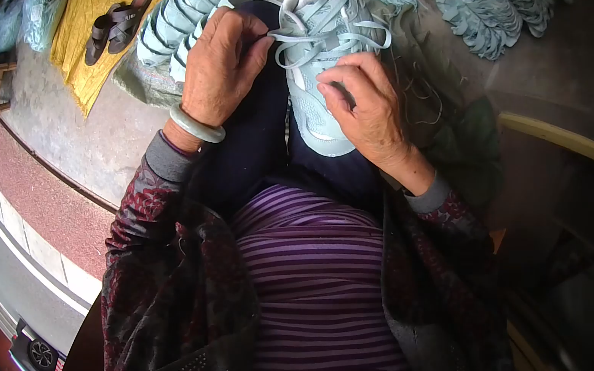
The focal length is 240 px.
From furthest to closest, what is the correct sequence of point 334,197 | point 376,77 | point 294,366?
point 334,197 > point 376,77 > point 294,366

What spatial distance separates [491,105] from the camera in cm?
77.6

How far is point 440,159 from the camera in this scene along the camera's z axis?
0.755 metres

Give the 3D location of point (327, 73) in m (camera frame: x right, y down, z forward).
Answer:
(0.031, -0.116, 0.223)

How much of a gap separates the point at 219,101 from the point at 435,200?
27.5 centimetres

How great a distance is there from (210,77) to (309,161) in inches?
7.89

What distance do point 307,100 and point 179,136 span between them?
0.532 ft

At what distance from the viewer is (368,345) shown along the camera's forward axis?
0.155 m

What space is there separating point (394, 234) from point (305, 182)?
0.146m

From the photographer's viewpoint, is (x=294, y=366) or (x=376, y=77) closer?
(x=294, y=366)

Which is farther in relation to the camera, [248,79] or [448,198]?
[448,198]

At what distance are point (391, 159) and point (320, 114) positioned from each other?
10.3cm

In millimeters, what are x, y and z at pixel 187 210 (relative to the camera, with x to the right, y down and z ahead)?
(-165, 37, 326)

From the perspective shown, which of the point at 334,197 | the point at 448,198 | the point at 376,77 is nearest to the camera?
the point at 376,77

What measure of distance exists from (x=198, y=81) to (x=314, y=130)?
163mm

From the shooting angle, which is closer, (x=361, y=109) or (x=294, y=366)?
(x=294, y=366)

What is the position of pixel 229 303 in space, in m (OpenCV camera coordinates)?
(-0.059, 0.101, 0.177)

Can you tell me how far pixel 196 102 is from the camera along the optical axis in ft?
0.682

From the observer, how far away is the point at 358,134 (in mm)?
242

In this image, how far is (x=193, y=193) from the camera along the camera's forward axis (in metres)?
0.322

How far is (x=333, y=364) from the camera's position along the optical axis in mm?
139

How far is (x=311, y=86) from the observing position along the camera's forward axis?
10.68 inches

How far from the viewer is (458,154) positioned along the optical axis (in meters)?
0.734
